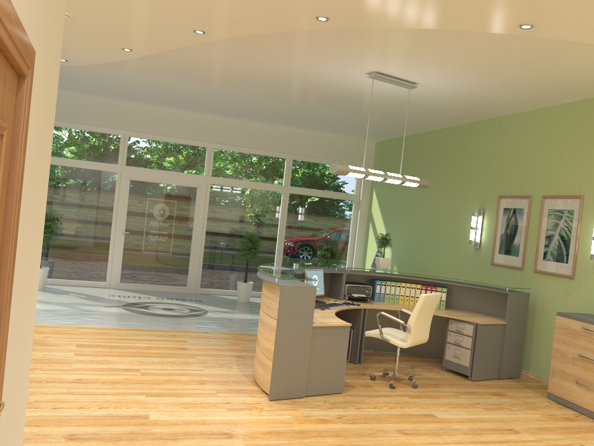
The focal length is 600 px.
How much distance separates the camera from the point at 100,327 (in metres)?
7.86

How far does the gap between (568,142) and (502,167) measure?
1.29m

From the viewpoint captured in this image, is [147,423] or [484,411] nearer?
[147,423]

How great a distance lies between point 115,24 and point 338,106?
4312 mm

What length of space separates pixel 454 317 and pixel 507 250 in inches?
64.2

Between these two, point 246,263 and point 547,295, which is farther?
point 246,263

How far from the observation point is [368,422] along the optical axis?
17.0ft

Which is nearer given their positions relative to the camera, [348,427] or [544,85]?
[348,427]

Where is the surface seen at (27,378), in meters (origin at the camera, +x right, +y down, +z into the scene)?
(-1.23, 0.71, 2.72)

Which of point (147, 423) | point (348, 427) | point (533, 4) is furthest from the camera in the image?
point (348, 427)

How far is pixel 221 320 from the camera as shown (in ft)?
30.3

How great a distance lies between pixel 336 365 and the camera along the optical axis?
589 cm

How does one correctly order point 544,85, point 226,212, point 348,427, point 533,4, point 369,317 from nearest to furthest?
point 533,4 < point 348,427 < point 544,85 < point 369,317 < point 226,212

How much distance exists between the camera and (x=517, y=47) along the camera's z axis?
5547 millimetres

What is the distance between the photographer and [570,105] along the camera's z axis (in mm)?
7390

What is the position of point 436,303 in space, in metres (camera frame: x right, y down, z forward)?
(1.54, 0.89, 6.57)

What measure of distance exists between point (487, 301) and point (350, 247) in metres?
5.28

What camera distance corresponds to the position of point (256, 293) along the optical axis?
482 inches

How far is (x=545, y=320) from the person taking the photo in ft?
24.3

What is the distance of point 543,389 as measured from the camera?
6.98 meters

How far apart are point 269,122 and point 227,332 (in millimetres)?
4864

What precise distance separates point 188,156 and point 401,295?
18.6 ft

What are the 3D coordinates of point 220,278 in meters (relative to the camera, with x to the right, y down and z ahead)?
(-1.55, 1.11, 12.01)
